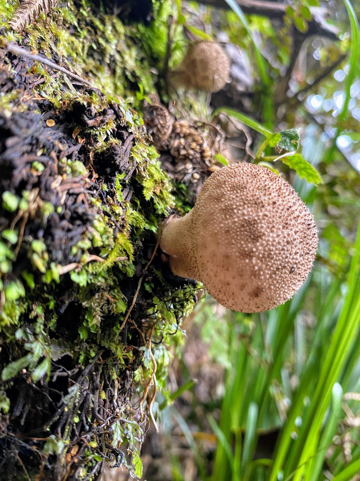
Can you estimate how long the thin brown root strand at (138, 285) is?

close to 0.028 m

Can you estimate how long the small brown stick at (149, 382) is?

close to 0.031 m

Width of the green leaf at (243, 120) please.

0.003 m or so.

